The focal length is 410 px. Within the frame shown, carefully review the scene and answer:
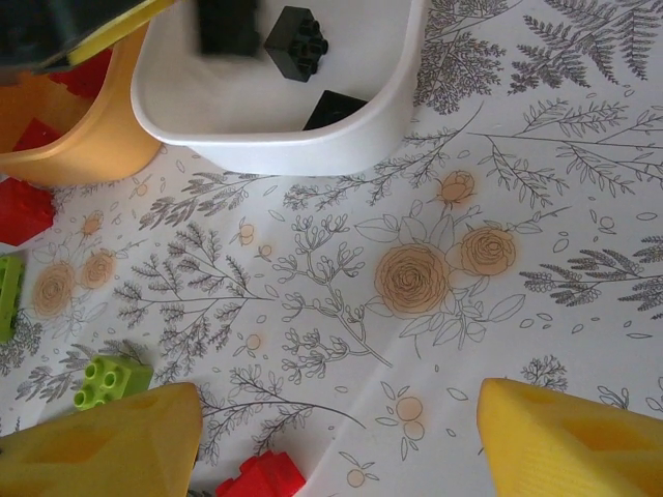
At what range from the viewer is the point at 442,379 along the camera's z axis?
0.196 meters

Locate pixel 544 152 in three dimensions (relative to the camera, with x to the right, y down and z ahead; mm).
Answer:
(111, -51, 213)

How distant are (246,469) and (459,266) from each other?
144 millimetres

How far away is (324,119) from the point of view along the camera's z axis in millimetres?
232

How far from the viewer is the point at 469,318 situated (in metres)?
0.201

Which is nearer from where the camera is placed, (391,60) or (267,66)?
(391,60)

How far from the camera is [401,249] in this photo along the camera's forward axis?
0.222 metres

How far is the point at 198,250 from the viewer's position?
0.866ft

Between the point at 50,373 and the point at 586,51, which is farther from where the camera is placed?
the point at 50,373

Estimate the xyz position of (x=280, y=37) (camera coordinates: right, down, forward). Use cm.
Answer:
(-3.4, -13.1, 24.9)

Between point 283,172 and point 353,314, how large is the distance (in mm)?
94

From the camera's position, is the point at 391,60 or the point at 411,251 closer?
the point at 411,251

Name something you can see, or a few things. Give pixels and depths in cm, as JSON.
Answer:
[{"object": "lime brick", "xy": [110, 377], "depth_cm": 23.3}, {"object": "red brick", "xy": [258, 478], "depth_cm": 18.4}]

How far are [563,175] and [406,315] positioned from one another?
0.108 m

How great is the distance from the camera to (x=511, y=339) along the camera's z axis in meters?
0.192

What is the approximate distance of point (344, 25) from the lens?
276 millimetres

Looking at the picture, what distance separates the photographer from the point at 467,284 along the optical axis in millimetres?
206

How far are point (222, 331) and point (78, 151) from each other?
14.3cm
